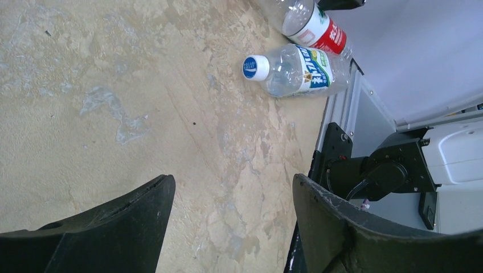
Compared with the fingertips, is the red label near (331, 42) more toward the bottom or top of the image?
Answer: The red label near (331, 42) is closer to the top edge than the fingertips.
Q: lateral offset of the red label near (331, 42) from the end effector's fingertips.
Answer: 14.5 cm right or so.
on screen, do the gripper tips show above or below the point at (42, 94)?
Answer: In the picture, the gripper tips are below the point at (42, 94).
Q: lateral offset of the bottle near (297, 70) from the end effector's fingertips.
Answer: 7.4 cm right or so.
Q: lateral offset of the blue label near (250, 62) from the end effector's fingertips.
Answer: 1.4 cm right or so.
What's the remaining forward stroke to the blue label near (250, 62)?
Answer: About 18.2 cm, forward only.
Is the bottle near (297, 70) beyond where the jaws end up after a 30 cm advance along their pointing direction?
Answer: nope
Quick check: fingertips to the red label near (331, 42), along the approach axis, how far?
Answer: 29.4 cm forward.
